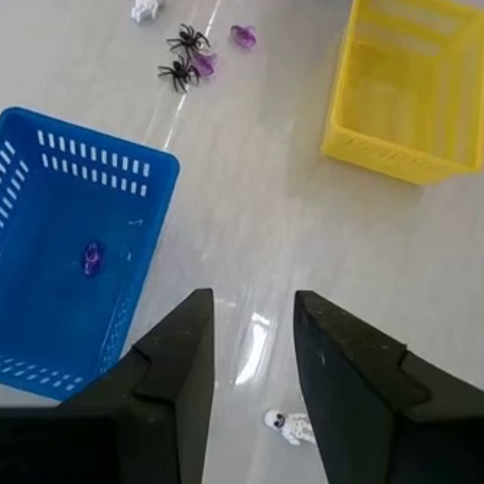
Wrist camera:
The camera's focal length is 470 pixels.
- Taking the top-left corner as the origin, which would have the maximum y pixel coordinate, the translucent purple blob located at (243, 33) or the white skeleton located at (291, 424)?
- The white skeleton
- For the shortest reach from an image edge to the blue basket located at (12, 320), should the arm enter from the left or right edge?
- Left
